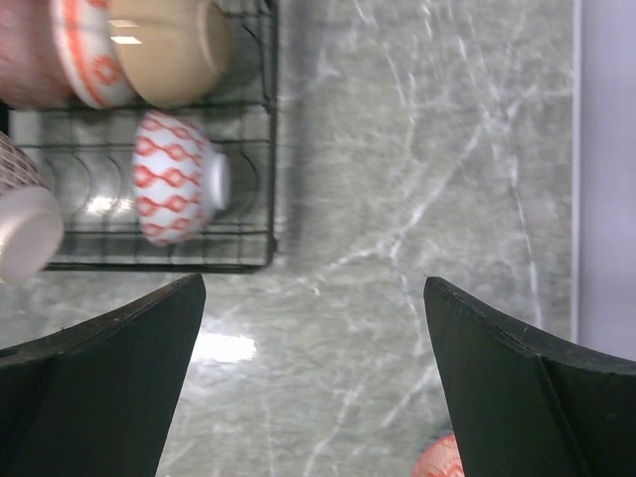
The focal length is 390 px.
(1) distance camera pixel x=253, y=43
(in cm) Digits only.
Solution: 40.1
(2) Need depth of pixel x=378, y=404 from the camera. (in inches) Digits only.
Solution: 16.0
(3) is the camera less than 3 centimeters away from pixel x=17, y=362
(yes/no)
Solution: No
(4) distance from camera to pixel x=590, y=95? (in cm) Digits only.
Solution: 38.9
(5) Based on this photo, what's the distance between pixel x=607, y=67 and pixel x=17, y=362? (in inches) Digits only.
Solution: 19.0
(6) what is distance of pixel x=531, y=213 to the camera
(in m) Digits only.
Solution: 0.395
